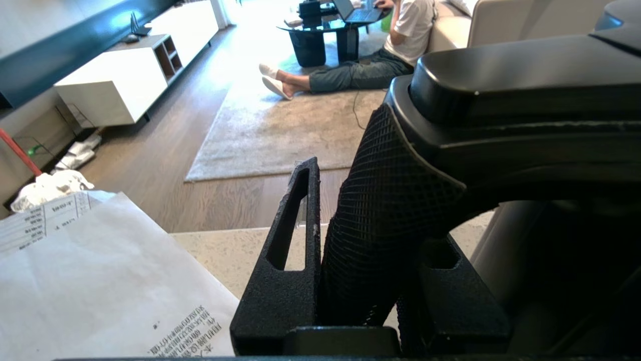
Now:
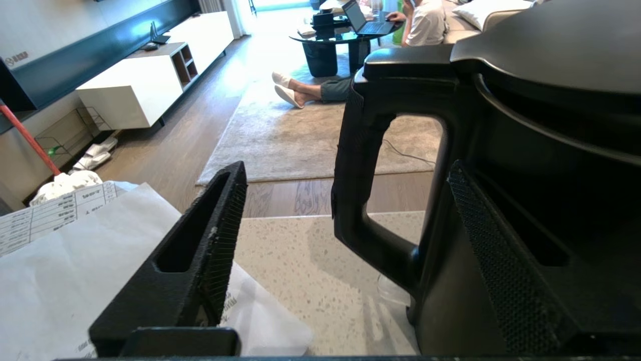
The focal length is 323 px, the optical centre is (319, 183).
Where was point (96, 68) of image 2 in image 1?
[74, 63]
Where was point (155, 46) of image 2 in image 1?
[136, 38]
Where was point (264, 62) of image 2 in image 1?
[250, 53]
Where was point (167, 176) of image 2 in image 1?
[154, 173]
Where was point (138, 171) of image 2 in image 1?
[124, 169]
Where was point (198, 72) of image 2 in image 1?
[183, 64]
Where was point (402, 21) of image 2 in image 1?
[390, 8]
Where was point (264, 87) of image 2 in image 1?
[251, 79]
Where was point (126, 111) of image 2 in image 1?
[109, 107]
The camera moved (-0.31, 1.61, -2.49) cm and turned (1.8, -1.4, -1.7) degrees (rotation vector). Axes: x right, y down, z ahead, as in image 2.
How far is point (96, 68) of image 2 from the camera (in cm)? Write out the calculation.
Same point in image 1: (74, 63)
Lens distortion: small
Without the rotation = (74, 63) rotated by (-1.8, 1.4, 1.7) degrees = (92, 70)
Parallax in x = 92 - 96 = -4 px, too small to triangulate
Depth by eye ≈ 228.5 cm
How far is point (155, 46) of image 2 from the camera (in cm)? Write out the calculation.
Same point in image 1: (136, 38)
Lens distortion: small
Without the rotation = (136, 38) rotated by (-1.8, 1.4, 1.7) degrees = (153, 47)
Parallax in x = 153 - 155 = -2 px, too small to triangulate
Depth by eye ≈ 252.3 cm
